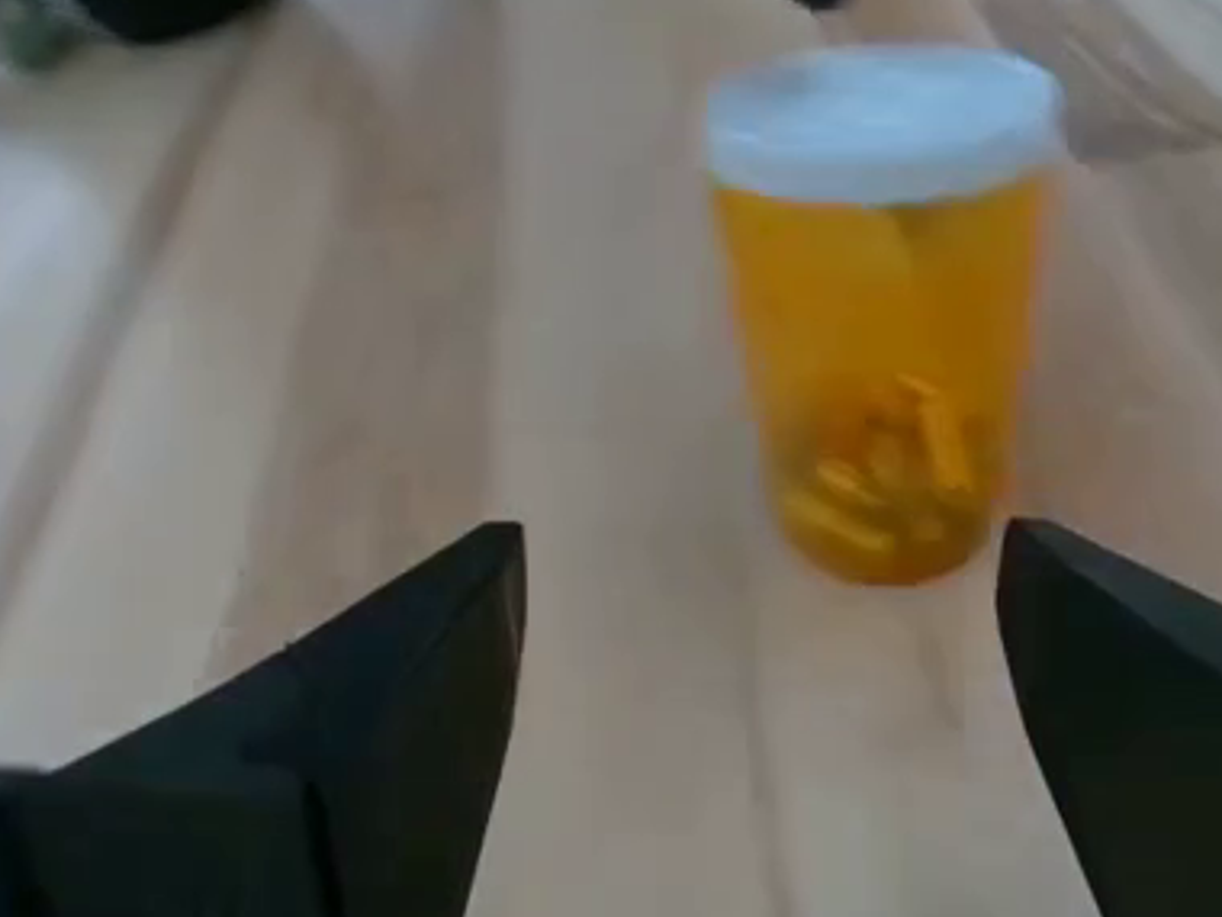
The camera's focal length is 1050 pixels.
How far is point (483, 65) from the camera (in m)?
0.314
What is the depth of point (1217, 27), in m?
0.261
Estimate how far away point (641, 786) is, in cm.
14.8
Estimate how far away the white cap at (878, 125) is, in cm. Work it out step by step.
Real size ≈ 4.2 cm
Edges: (709, 125), (1059, 125)
Size in the image = 1059 - 709 = 350 px
Depth = focal length · real size / size in the image = 1050 · 4.2 / 350 = 12.6 cm
